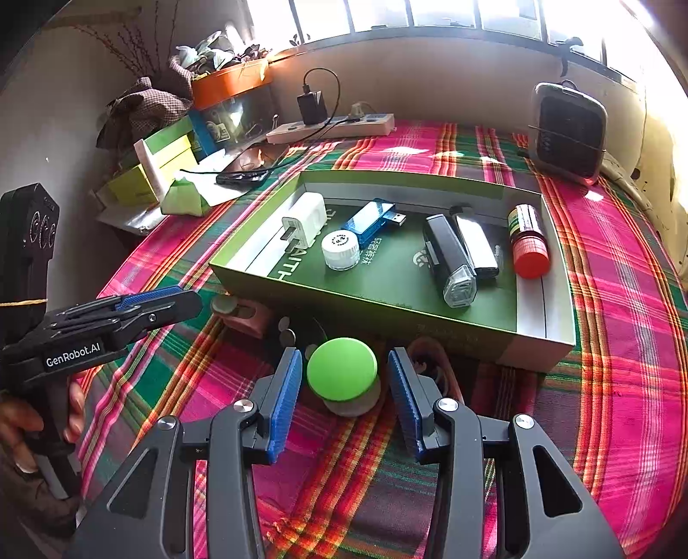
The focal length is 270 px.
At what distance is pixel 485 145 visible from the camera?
334mm

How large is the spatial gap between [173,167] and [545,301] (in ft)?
2.19

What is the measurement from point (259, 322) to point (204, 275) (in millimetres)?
116

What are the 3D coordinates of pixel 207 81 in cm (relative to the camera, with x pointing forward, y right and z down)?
(40.4, -30.5, -47.0)

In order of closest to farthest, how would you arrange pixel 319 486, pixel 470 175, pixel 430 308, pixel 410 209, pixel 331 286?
pixel 319 486, pixel 430 308, pixel 331 286, pixel 410 209, pixel 470 175

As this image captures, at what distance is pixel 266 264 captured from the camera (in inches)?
8.67

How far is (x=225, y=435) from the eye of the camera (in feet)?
0.20

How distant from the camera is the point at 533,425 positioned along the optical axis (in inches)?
2.32

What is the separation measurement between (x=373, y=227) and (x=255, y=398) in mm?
163

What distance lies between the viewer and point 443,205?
0.22 meters

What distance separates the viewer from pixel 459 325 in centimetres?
11.7

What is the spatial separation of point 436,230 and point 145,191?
0.59 m

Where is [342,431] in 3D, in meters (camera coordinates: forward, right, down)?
(0.126, 0.000, 0.075)

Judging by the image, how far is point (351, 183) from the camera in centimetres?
24.8

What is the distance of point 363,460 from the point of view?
11.3 centimetres

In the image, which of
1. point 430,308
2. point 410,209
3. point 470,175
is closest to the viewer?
point 430,308

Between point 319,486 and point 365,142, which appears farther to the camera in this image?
point 365,142

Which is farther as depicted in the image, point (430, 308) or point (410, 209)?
point (410, 209)

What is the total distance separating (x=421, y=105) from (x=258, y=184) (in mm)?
392

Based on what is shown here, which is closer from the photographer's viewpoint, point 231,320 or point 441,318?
point 441,318

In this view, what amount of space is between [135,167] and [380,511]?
2.143ft

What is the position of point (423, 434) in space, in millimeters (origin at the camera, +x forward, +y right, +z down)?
(68, 24, 44)

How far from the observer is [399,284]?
18.1 cm
